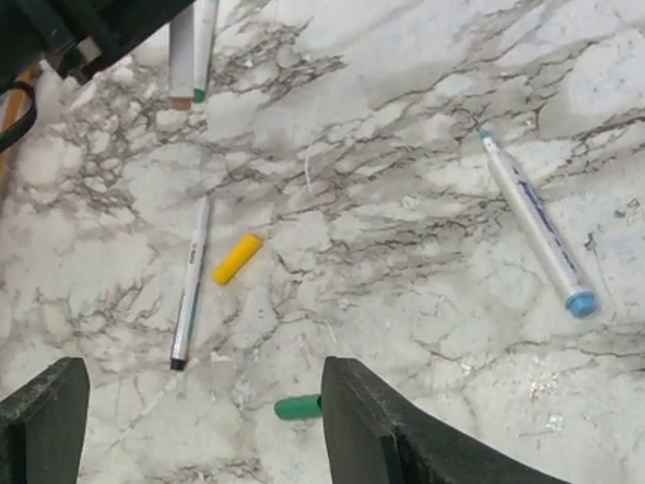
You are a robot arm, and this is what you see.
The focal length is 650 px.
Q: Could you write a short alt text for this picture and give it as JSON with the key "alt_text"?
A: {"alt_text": "White pens and small colored pieces scattered on a marble-patterned surface, with black gripper fingers in the foreground"}
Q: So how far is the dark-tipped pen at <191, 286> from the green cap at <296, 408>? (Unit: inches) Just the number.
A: 5
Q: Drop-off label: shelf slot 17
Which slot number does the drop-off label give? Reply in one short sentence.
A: The label gives shelf slot 17.
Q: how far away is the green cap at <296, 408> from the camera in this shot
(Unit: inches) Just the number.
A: 14
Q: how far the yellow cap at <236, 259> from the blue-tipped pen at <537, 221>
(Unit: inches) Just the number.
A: 7
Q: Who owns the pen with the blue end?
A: I can't tell from the photo who owns it.
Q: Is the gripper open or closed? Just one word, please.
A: Open
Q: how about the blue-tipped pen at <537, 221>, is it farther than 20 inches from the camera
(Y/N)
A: N.
